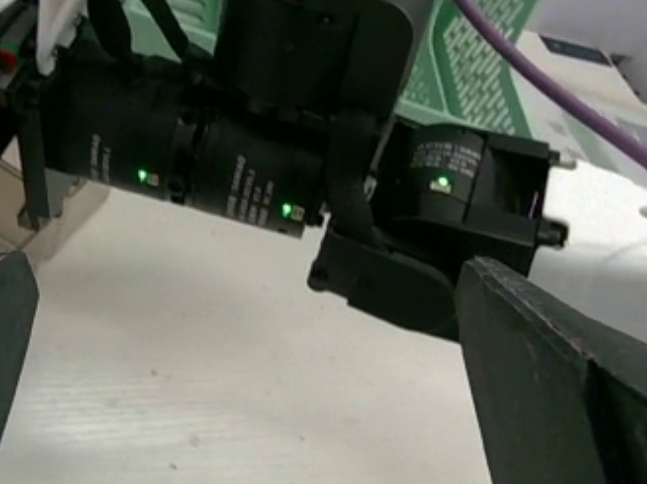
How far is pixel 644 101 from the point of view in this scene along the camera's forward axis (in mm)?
960

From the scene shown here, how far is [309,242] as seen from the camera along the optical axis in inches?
22.12

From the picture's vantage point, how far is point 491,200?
282mm

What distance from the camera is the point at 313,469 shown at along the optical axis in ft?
1.490

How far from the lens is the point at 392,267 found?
0.275 m

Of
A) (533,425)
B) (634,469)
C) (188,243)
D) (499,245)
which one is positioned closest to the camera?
(634,469)

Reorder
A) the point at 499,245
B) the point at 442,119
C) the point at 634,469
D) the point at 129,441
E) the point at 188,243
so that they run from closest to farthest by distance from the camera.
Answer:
the point at 634,469 → the point at 499,245 → the point at 129,441 → the point at 188,243 → the point at 442,119

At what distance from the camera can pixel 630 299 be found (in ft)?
0.902

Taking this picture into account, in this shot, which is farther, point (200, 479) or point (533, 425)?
point (200, 479)

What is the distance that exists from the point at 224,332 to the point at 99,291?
0.080 m

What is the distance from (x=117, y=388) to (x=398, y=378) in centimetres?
18.9

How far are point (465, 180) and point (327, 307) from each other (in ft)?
0.851

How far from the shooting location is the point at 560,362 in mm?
100

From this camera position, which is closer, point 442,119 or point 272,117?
point 272,117

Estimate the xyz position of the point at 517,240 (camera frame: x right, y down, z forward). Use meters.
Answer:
(0.065, -0.001, 0.267)

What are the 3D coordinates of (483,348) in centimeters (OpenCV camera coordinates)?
(2.7, 1.8, 13.5)

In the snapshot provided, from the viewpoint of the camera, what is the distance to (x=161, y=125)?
283 millimetres

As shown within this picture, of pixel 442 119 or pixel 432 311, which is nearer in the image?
pixel 432 311

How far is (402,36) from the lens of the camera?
9.70 inches

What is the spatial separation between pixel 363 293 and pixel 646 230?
0.101m

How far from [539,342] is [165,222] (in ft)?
1.412

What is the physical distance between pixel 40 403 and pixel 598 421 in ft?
1.205

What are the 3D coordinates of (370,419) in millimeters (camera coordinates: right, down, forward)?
(28, 109, 493)
